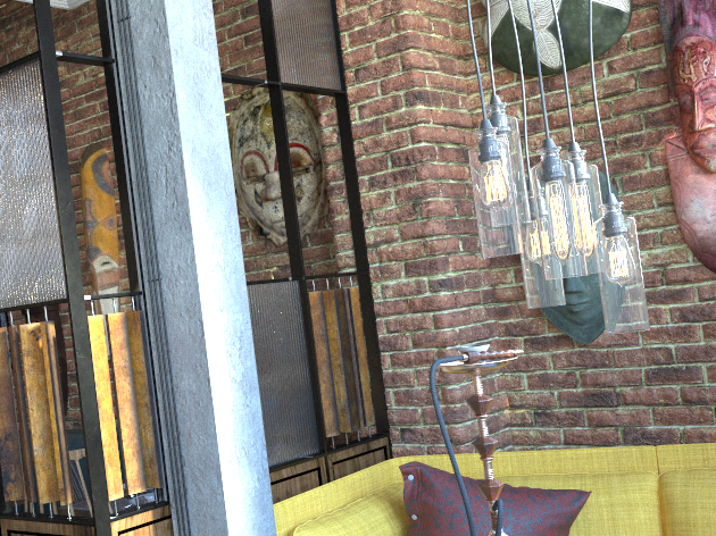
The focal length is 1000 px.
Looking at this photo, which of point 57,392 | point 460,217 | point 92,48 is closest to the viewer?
point 57,392

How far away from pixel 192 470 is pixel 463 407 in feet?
3.93

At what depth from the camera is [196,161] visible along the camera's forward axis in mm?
2685

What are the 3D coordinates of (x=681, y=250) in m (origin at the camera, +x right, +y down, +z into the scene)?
(1.03, -0.06, 3.48)

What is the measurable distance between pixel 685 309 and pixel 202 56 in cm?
180

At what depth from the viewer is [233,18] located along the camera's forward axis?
4.49 m

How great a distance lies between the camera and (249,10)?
175 inches

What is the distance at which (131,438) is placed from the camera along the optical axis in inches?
106

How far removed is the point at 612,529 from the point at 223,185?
61.4 inches

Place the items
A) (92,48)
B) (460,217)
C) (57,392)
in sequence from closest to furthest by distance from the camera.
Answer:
(57,392), (460,217), (92,48)

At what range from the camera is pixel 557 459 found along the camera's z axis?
341 centimetres

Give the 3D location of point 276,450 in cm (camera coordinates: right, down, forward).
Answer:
(-26, 58, 320)

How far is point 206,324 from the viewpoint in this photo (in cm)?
264

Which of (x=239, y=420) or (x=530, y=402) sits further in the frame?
(x=530, y=402)

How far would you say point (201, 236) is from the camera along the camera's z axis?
2669 millimetres

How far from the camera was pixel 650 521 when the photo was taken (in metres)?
3.16

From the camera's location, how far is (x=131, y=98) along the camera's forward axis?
2.75 metres

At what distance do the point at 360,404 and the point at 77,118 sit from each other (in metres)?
2.48

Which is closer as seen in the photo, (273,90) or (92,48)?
(273,90)

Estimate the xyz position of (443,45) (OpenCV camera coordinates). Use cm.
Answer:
(30, -81, 376)

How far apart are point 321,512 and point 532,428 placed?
1026mm

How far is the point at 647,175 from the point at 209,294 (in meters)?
1.63

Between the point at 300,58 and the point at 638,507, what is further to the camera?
the point at 300,58
